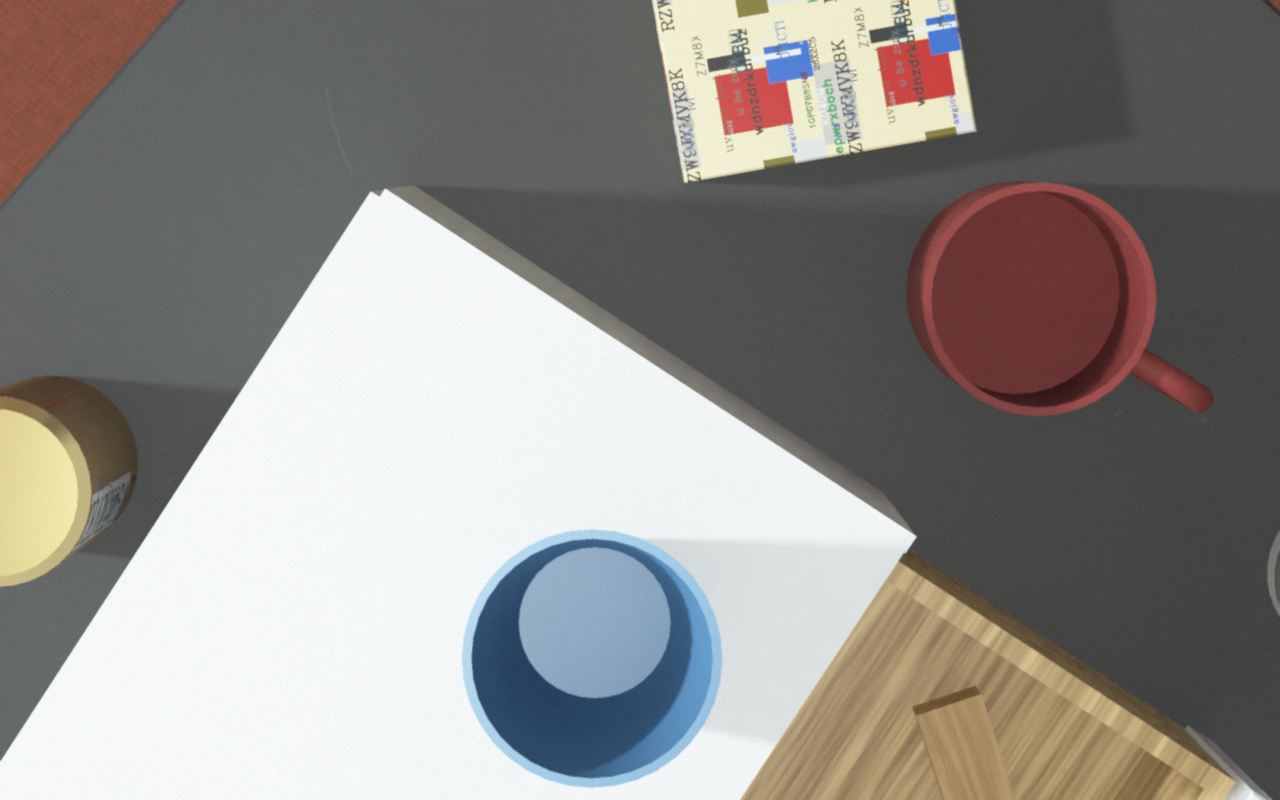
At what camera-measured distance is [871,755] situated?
130.9cm

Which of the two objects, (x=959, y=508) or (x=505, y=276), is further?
(x=959, y=508)

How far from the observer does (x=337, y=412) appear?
115.4 centimetres

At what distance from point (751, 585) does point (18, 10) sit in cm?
105.5

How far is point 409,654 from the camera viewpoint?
1160 millimetres

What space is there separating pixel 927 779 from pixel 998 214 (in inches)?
8.47

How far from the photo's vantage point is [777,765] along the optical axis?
1.31 m

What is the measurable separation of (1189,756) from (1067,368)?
0.17 m

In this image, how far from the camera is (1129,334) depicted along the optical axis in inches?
49.55

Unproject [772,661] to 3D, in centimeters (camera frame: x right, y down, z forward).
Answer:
(4.4, 8.8, 116.0)

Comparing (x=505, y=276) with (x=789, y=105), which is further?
(x=789, y=105)

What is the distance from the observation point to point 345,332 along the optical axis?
3.780 ft

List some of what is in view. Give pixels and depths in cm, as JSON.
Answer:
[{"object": "mug", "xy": [1039, 300], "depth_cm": 130.3}]

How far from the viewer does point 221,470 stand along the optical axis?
1155 mm

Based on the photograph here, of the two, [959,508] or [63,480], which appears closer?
[63,480]

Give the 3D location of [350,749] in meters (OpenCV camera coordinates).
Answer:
(-0.097, 0.117, 1.162)

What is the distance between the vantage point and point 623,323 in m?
1.30

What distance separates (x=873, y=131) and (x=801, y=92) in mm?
30
